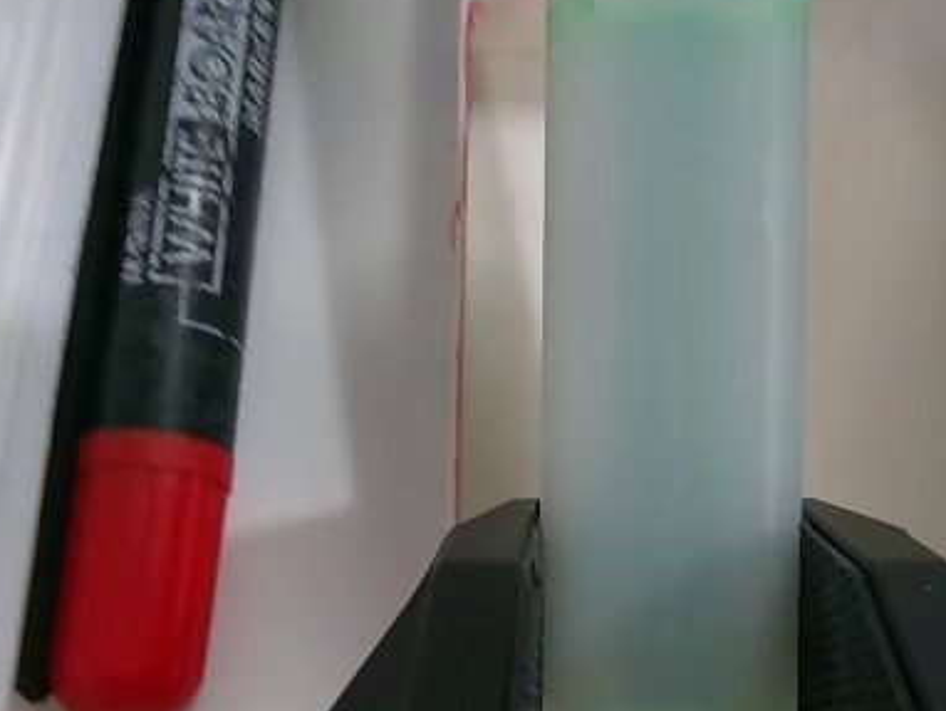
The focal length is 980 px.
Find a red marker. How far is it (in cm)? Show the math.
Position in the image: (152, 494)
Endpoints: (115, 290), (245, 305)
Size in pixels = √((245 − 115)² + (305 − 290)²) = 131 px
True size ≈ 1.5 cm
Distance from the camera = focal length × true size ÷ size in pixels = 980 × 1.5 ÷ 131 = 11.2 cm
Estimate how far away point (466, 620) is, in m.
0.073
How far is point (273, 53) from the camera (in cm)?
13.7
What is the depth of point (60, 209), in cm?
12.3
